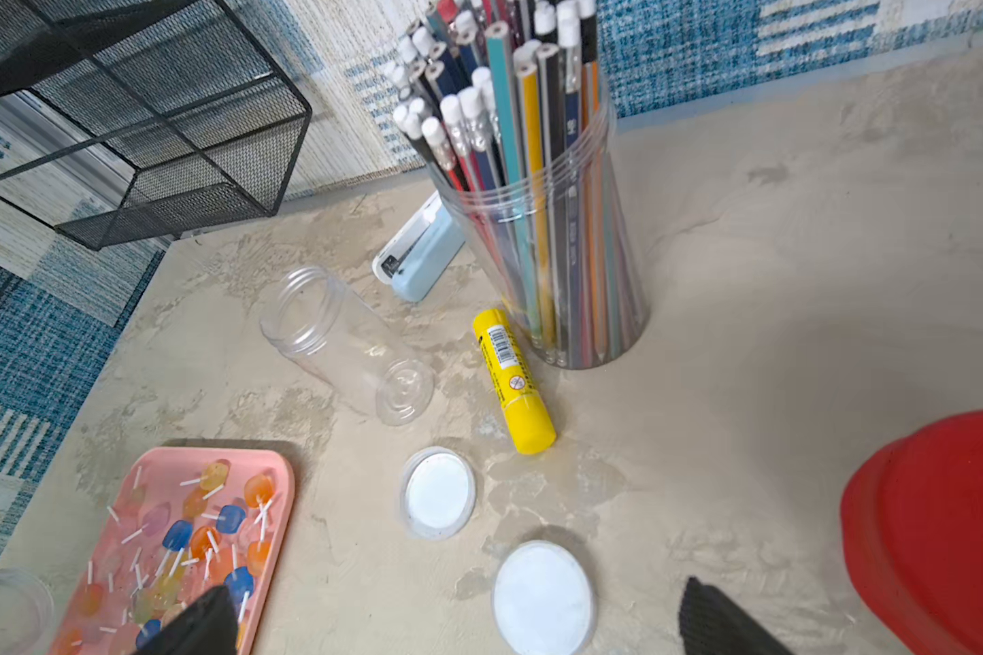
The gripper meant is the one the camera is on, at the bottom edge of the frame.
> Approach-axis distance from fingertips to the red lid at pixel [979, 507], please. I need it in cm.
approximately 3.0 cm
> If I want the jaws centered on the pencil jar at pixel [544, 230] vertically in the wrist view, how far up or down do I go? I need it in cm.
up 4.4 cm
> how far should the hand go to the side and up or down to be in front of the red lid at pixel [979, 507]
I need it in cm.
right 13.7 cm and up 0.0 cm
